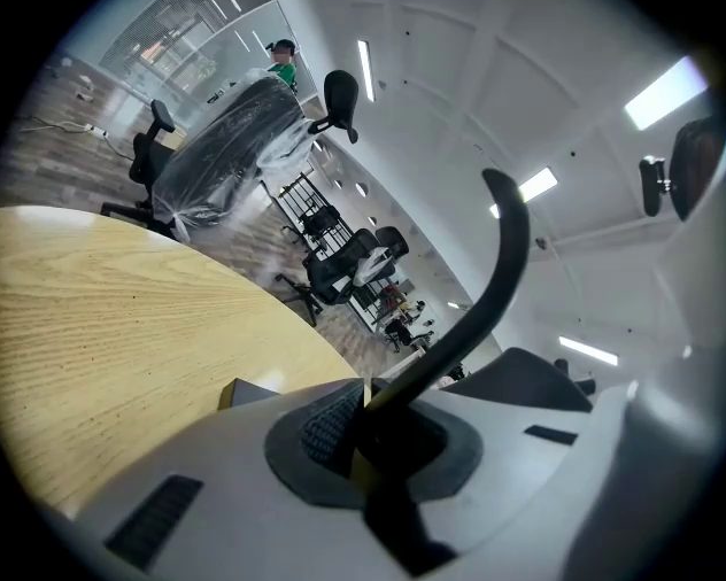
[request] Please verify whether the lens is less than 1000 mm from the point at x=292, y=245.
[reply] No
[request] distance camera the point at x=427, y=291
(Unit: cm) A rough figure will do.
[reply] 590
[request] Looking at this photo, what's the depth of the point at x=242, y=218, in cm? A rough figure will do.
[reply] 201
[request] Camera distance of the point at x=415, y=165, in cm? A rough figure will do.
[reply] 356
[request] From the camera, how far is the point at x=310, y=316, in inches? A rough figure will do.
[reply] 74
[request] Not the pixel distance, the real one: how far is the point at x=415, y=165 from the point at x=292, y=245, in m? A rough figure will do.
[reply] 3.39
